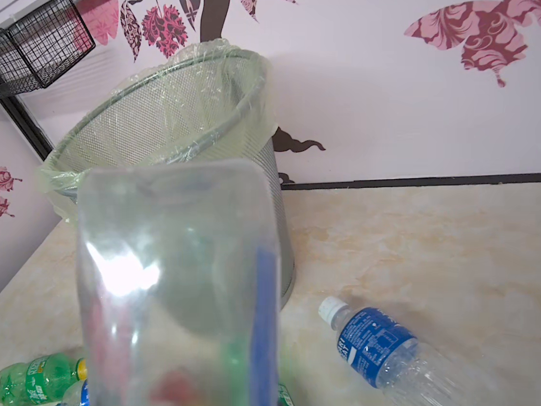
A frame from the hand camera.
Estimate how far from the lens the surface at (271, 125) is. Answer: 345 mm
What is the depth separation between the surface at (331, 69) and the surface at (41, 263), the farther of the two? Answer: 100 mm
Estimate the camera's range to the surface at (508, 402). Answer: 355 mm
Report the point-to-point distance between the surface at (519, 257) and the surface at (41, 263). Answer: 836 mm
Is the surface at (519, 257) farther from the camera than the surface at (338, 369)? Answer: yes
Estimate the distance that separates the surface at (338, 369) and the surface at (271, 125). Answer: 267 mm
Length of the straight line joining the surface at (519, 274) and the surface at (508, 402)? Answer: 143 mm
